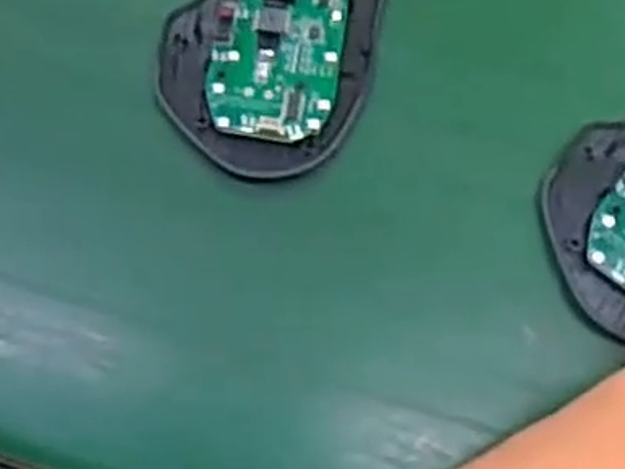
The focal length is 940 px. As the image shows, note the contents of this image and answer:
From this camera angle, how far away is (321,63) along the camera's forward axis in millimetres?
333

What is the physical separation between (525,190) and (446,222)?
30 millimetres

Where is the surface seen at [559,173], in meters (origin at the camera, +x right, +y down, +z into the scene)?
(0.084, -0.021, 0.331)

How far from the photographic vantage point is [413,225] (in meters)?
0.322

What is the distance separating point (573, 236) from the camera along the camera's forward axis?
32.2 cm

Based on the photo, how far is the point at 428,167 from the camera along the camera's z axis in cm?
32.8

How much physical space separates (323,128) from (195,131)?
44 mm

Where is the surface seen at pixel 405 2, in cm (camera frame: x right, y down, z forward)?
(3.5, -8.7, 35.1)

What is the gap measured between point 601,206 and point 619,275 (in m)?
0.024

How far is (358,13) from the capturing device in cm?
34.3

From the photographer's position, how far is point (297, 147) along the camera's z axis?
0.322m

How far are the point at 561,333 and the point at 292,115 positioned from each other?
0.113 m

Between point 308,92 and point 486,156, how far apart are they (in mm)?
65

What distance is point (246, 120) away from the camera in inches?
12.65

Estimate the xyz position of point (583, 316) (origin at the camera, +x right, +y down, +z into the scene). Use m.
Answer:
(0.087, 0.026, 0.315)

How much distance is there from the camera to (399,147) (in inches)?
12.94

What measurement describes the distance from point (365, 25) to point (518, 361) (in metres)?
0.129

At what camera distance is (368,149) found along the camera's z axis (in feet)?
1.073
